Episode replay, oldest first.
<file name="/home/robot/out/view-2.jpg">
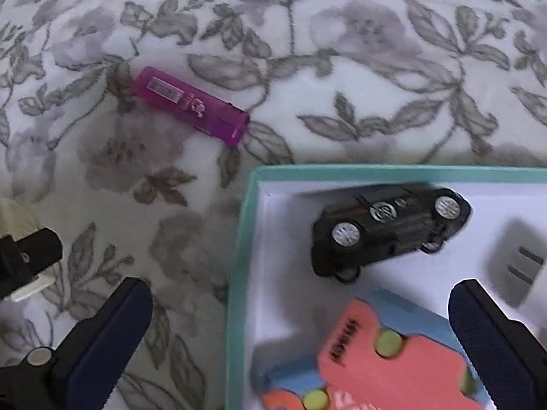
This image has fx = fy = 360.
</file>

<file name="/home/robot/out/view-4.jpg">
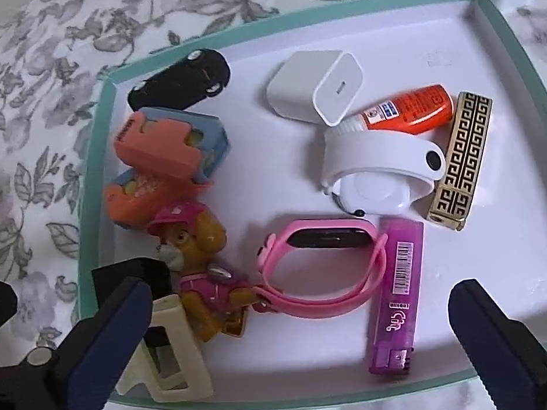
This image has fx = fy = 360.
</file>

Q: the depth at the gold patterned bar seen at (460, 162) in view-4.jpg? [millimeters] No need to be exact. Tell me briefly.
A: It's 178mm away.
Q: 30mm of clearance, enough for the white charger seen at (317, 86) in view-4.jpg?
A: No.
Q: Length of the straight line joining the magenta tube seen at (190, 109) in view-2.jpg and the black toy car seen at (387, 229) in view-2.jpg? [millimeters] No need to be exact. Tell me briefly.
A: ~122mm
